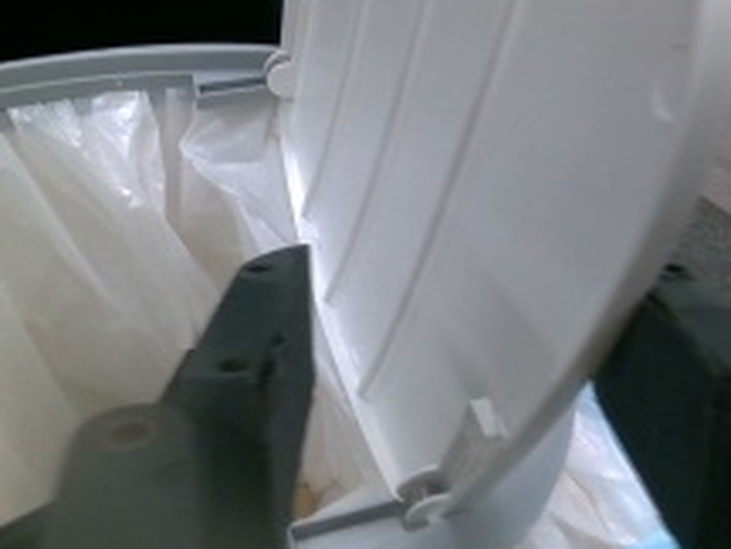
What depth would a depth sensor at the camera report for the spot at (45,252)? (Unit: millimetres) 247 millimetres
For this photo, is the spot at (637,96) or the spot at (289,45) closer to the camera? the spot at (637,96)
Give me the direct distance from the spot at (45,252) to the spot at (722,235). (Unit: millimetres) 1573 millimetres
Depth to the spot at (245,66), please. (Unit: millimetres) 238 millimetres
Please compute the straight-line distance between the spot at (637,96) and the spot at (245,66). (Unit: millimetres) 185 millimetres
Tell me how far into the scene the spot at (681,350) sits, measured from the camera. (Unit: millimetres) 76 millimetres
